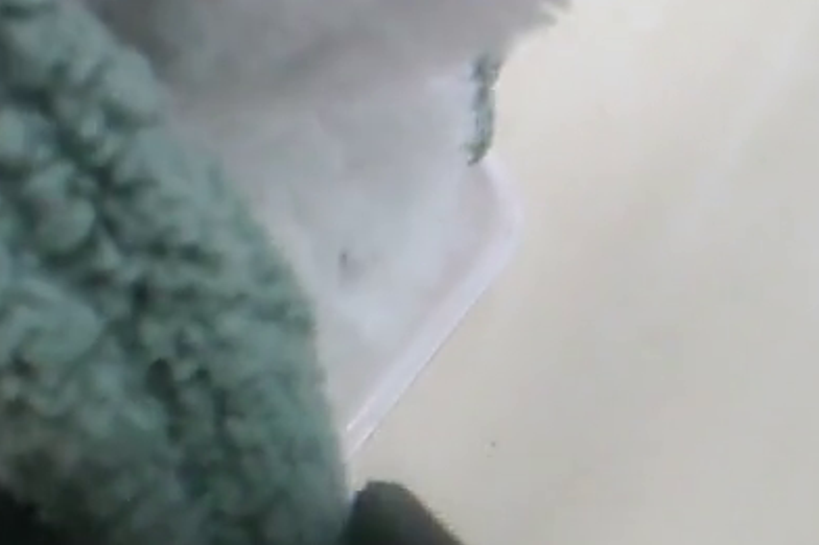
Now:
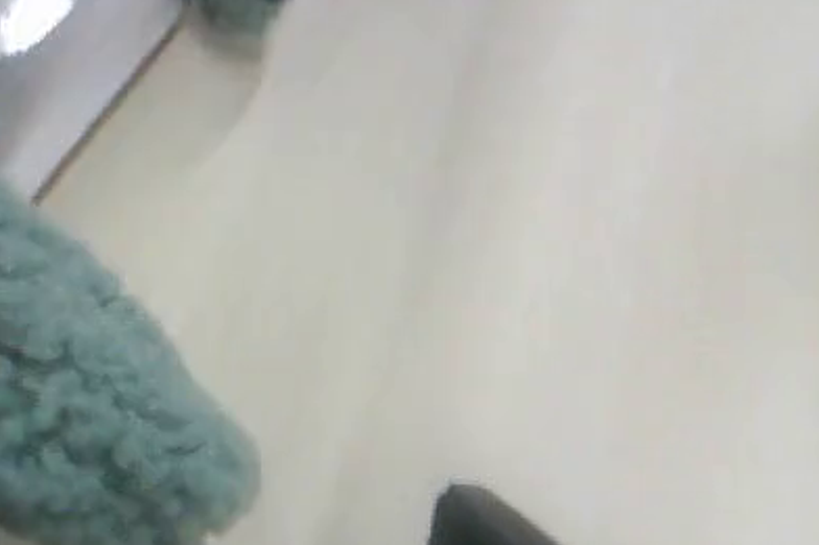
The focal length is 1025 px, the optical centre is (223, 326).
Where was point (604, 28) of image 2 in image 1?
out of view
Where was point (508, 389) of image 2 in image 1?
out of view
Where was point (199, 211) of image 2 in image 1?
out of view
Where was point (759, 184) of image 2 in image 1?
out of view
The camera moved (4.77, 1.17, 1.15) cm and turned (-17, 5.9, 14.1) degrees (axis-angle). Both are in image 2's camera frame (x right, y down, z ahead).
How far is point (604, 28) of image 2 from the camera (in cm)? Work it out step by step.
In image 1: out of view, so can't triangulate
Estimated depth ≈ 25.8 cm
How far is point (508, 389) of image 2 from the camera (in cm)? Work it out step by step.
In image 1: out of view, so can't triangulate
Estimated depth ≈ 21.2 cm
